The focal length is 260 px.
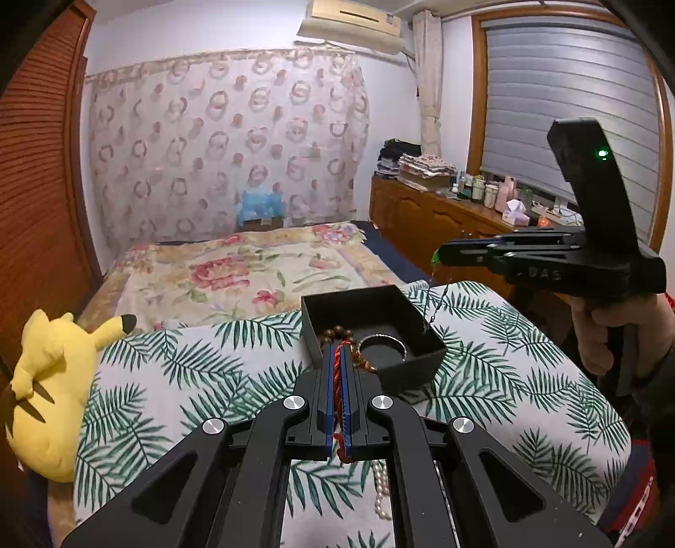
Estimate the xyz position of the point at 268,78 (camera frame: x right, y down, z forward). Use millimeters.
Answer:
(-520, -1566, 1423)

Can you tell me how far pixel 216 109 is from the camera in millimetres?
1411

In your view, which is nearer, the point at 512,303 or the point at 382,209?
the point at 512,303

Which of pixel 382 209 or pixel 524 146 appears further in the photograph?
pixel 382 209

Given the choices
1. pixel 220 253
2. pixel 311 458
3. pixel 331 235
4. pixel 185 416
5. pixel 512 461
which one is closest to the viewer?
pixel 512 461

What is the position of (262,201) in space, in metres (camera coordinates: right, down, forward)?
(-0.585, -0.668, 1.881)

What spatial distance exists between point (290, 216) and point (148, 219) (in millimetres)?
1187

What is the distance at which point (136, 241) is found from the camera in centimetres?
160.9

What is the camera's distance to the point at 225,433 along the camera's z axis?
62 millimetres

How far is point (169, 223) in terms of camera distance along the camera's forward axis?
1675mm

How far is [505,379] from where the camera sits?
0.890 feet

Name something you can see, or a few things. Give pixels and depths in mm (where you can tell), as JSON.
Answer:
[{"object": "palm-leaf printed cover", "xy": [177, 380], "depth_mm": 246}, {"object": "brown wooden bead bracelet", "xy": [338, 332]}, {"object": "open black square box", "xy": [416, 373], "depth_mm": 249}, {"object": "chain", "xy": [435, 306]}, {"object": "silver bangle", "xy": [382, 340]}]

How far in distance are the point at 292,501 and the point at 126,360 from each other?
0.893 feet

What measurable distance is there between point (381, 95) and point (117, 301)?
2338 millimetres

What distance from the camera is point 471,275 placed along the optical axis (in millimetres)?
1376

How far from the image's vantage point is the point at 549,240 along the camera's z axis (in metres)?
0.153

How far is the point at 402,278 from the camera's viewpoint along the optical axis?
1061mm

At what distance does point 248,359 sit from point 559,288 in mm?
305
